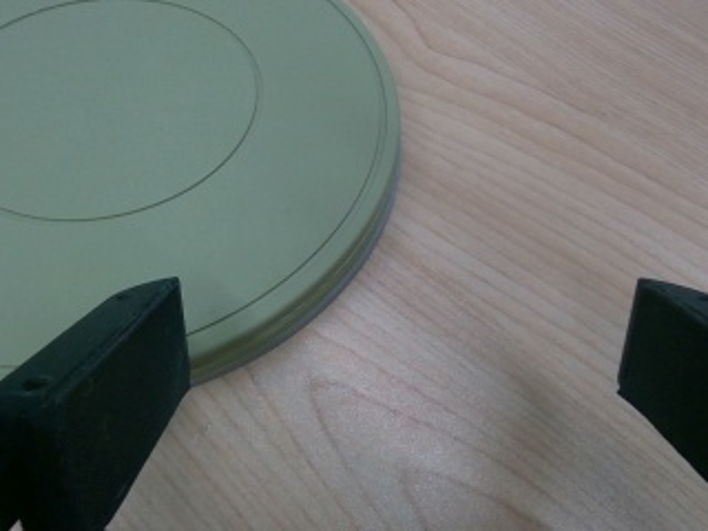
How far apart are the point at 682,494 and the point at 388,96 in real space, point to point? About 5.0 in.
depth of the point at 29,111 About 5.1 in.
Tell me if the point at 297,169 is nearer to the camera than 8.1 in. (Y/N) Y.
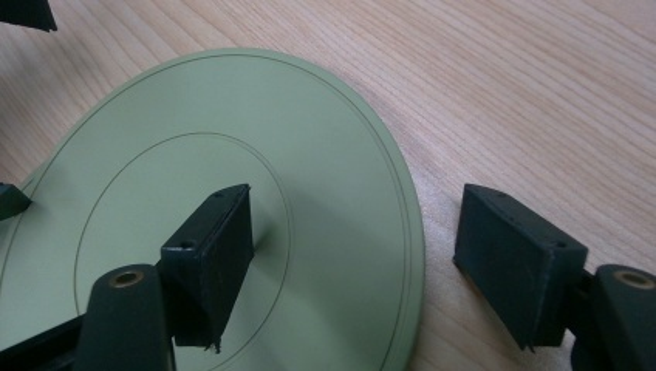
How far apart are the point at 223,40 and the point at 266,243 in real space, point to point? About 4.4 in.
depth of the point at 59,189 About 5.3 in.
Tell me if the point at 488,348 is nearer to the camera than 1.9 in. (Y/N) N.
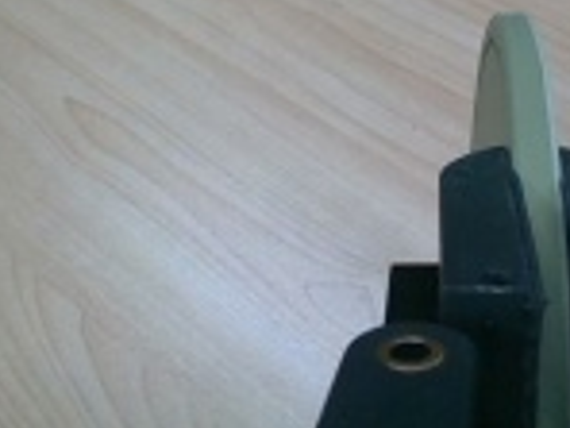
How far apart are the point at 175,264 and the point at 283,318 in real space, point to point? About 1.7 in.
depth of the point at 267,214 About 11.6 in.
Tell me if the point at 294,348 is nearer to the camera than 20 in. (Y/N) Y.
